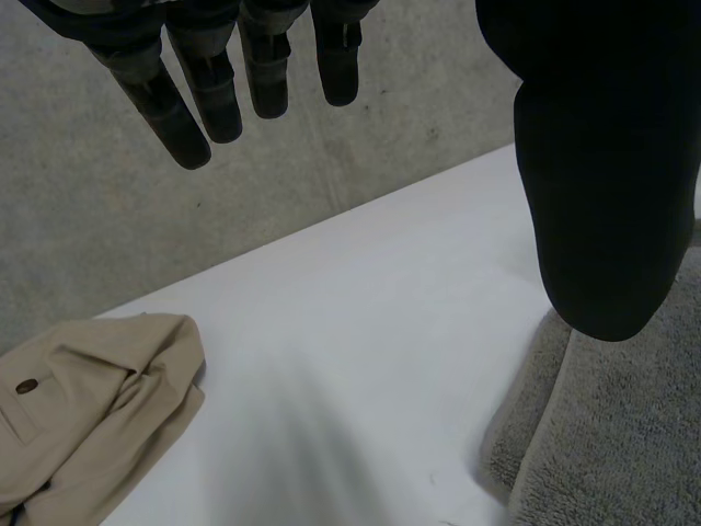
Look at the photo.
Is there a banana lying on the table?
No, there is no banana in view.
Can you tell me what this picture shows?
Black robotic fingers reach over a white table with a folded grey towel on the right and a crumpled beige cloth item with a button on the left, above a grey floor.
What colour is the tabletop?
The tabletop is white.
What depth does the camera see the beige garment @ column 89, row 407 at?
About 0.330 m
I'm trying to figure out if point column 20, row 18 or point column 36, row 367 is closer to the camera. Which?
Point column 36, row 367
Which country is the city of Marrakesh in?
Morocco
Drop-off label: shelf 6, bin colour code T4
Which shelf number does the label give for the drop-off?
The label gives shelf 6.
